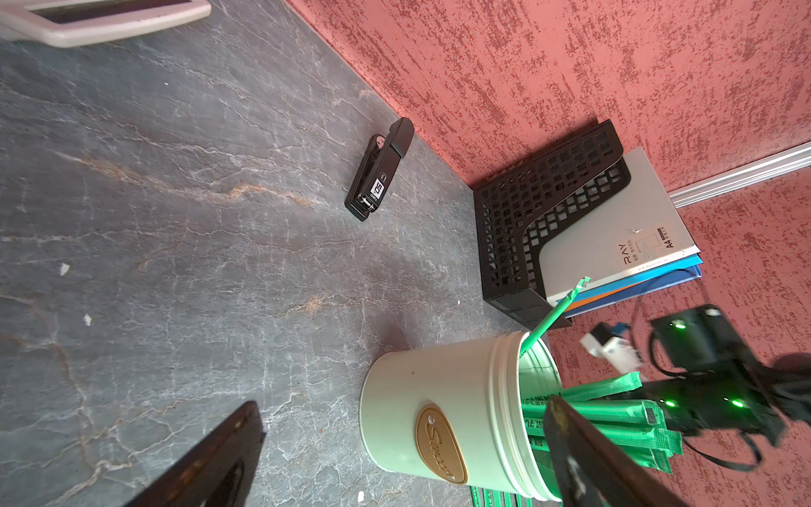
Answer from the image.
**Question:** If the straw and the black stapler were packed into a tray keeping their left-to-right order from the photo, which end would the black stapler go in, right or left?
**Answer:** left

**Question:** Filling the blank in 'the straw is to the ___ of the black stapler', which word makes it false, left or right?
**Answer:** left

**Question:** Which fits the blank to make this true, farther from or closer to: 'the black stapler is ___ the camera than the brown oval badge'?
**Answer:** farther from

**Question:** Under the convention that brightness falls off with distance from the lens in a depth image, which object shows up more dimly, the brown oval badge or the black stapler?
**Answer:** the black stapler

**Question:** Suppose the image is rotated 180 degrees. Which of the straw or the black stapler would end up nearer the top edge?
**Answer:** the straw

